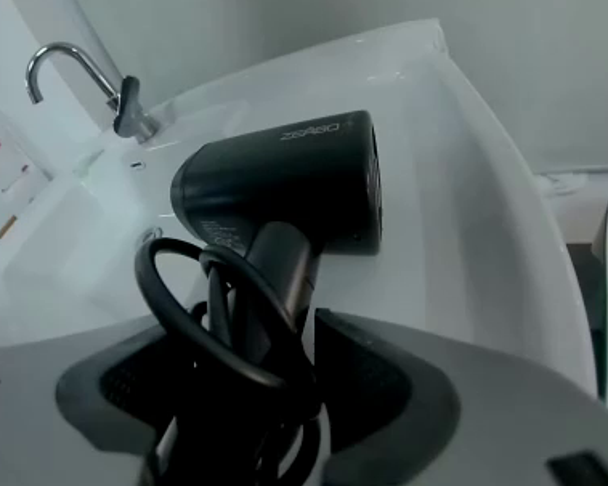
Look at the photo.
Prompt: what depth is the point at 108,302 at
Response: ~14.1 in

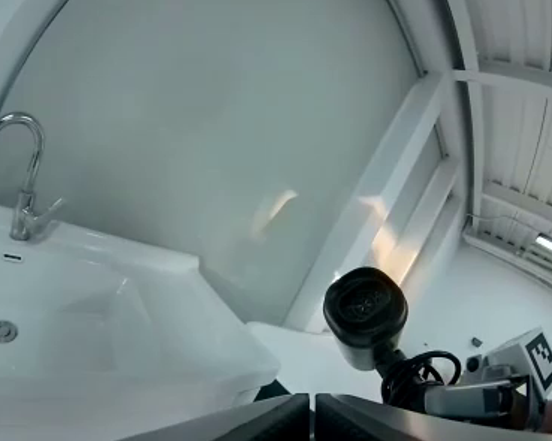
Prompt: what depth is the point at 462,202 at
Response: ~99.1 in

